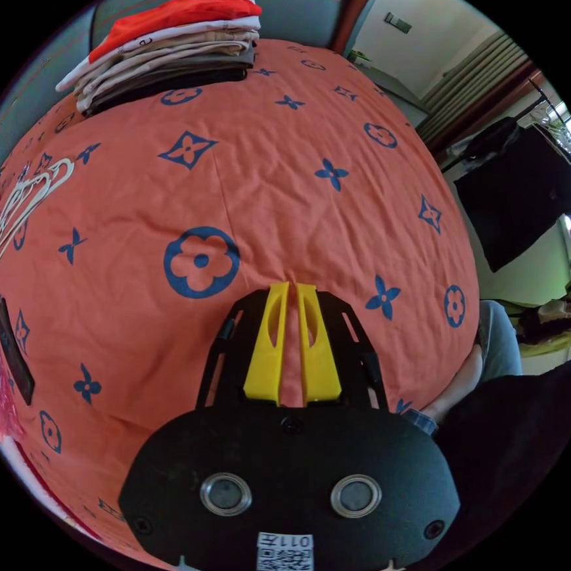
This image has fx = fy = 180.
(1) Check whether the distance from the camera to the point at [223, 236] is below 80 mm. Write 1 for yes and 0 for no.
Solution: 0
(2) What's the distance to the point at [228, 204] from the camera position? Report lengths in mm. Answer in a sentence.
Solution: The camera sees the point at [228, 204] at a depth of 173 mm.
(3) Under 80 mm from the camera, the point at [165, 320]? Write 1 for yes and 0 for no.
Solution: 0
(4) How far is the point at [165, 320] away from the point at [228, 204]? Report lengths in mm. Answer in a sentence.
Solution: In the real scene, the point at [165, 320] and the point at [228, 204] are separated by 129 mm, point to point.
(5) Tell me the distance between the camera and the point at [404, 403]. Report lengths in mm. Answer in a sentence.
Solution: Seen from the camera, the point at [404, 403] lies at a depth of 192 mm.
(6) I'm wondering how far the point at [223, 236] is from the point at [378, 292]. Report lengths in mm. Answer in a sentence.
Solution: A straight line from the point at [378, 292] to the point at [223, 236] would be 176 mm long.
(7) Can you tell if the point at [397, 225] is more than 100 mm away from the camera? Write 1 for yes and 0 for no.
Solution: 1
